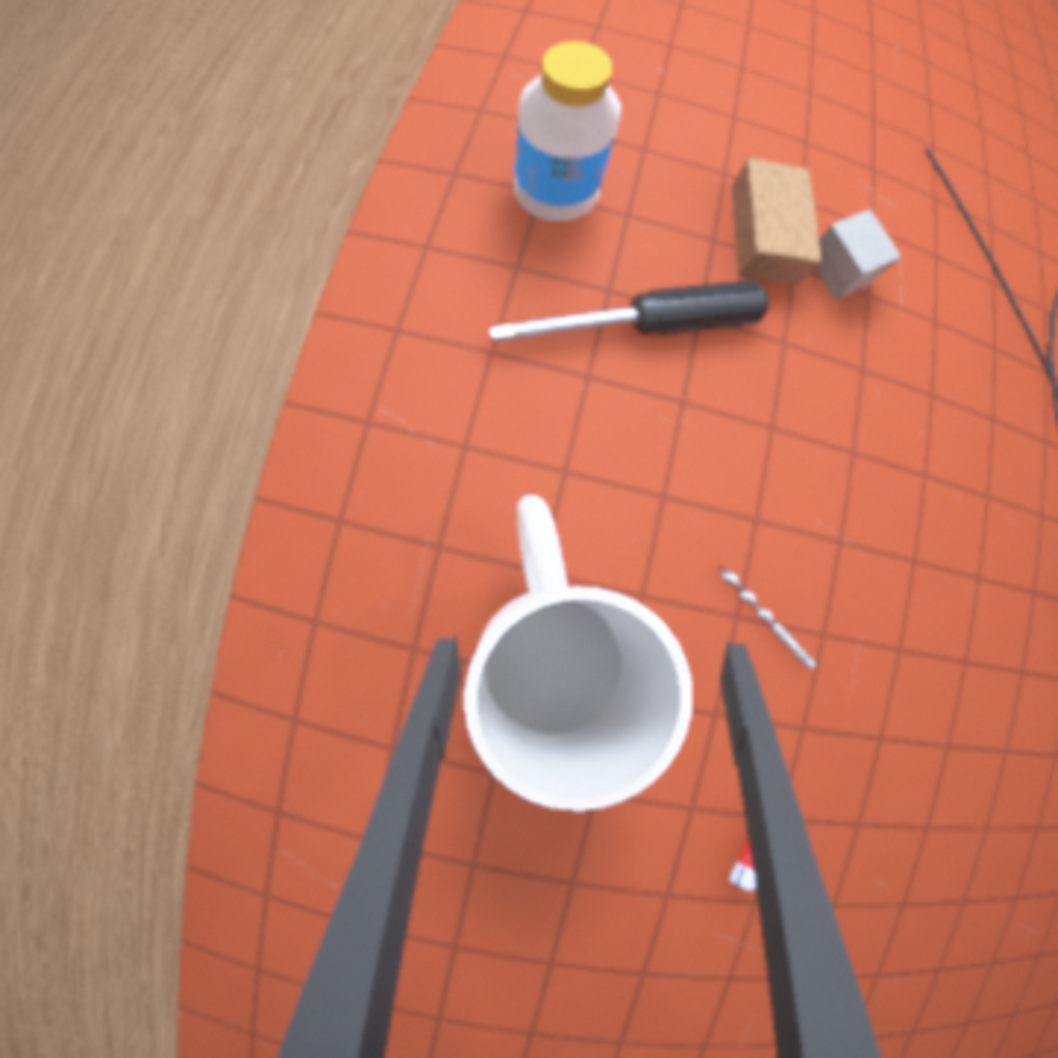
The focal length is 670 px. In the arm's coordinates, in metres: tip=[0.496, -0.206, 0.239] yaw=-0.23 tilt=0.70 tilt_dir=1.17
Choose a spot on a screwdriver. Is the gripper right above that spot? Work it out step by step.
Screwdriver: pixel (662, 312)
Going straight down, the gripper lands at: (547, 628)
Error right in the picture ≈ 0.051 m
Error up in the picture ≈ 0.152 m
Picture right, in the arm's axes = (cos(yaw), sin(yaw)) = (cos(-0.23), sin(-0.23)) = (0.974, -0.228)
Picture up, in the arm's axes = (-sin(yaw), cos(yaw)) = (0.228, 0.974)
Move = error right · picture right + error up · picture up = 0.051 · (0.974, -0.228) + 0.152 · (0.228, 0.974) = (0.084, 0.136) m
New position = tip + move = (0.496, -0.206) + (0.084, 0.136) = (0.580, -0.070) m
Distance to move = √(0.084² + 0.136²) = 0.160 m
Lined up (within 0.02 m)? 0.160 ≥ 0.02, so no
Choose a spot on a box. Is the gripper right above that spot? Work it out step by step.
Box: pixel (774, 221)
Going straight down, the gripper lands at: (547, 628)
Error right in the picture ≈ 0.112 m
Error up in the picture ≈ 0.208 m
Picture right, in the arm's axes = (cos(yaw), sin(yaw)) = (cos(-0.23), sin(-0.23)) = (0.974, -0.228)
Picture up, in the arm's axes = (-sin(yaw), cos(yaw)) = (0.228, 0.974)
Move = error right · picture right + error up · picture up = 0.112 · (0.974, -0.228) + 0.208 · (0.228, 0.974) = (0.157, 0.177) m
New position = tip + move = (0.496, -0.206) + (0.157, 0.177) = (0.653, -0.029) m
Distance to move = √(0.157² + 0.177²) = 0.237 m
Lined up (within 0.02 m)? 0.237 ≥ 0.02, so no
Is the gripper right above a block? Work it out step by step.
Block: pixel (853, 254)
Going straight down, the gripper lands at: (547, 628)
Error right in the picture ≈ 0.155 m
Error up in the picture ≈ 0.192 m
Picture right, in the arm's axes = (cos(yaw), sin(yaw)) = (cos(-0.23), sin(-0.23)) = (0.974, -0.228)
Picture up, in the arm's axes = (-sin(yaw), cos(yaw)) = (0.228, 0.974)
Move = error right · picture right + error up · picture up = 0.155 · (0.974, -0.228) + 0.192 · (0.228, 0.974) = (0.195, 0.152) m
New position = tip + move = (0.496, -0.206) + (0.195, 0.152) = (0.691, -0.054) m
Distance to move = √(0.195² + 0.152²) = 0.247 m
Lined up (within 0.02 m)? 0.247 ≥ 0.02, so no
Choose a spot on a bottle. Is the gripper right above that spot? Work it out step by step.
Bottle: pixel (565, 133)
Going straight down, the gripper lands at: (547, 628)
Error right in the picture ≈ -0.003 m
Error up in the picture ≈ 0.216 m
Picture right, in the arm's axes = (cos(yaw), sin(yaw)) = (cos(-0.23), sin(-0.23)) = (0.974, -0.228)
Picture up, in the arm's axes = (-sin(yaw), cos(yaw)) = (0.228, 0.974)
Move = error right · picture right + error up · picture up = -0.003 · (0.974, -0.228) + 0.216 · (0.228, 0.974) = (0.046, 0.211) m
New position = tip + move = (0.496, -0.206) + (0.046, 0.211) = (0.542, 0.005) m
Distance to move = √(0.046² + 0.211²) = 0.216 m
Lined up (within 0.02 m)? 0.216 ≥ 0.02, so no
